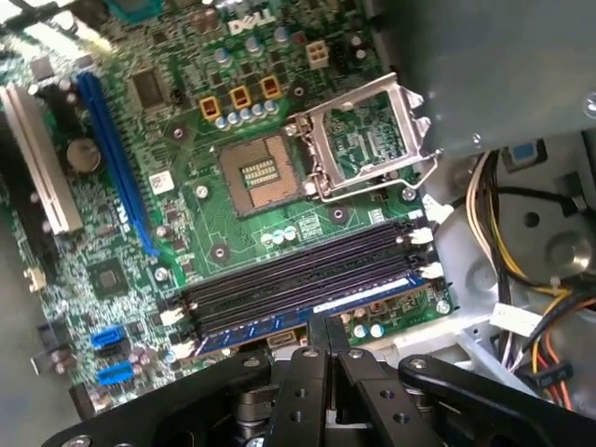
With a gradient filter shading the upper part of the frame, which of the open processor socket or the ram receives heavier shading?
The open processor socket.
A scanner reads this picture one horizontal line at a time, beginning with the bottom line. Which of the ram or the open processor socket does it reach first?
The ram.
